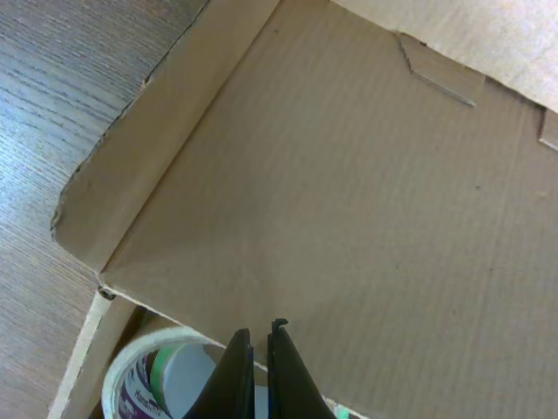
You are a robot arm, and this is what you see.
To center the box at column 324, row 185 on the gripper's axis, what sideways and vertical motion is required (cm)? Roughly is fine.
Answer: The gripper should go 2 cm right and 3 cm up.
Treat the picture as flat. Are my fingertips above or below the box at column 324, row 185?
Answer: In the picture, the fingertips are below the box at column 324, row 185.
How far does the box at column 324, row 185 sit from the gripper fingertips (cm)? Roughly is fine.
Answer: About 5 cm straight-line.
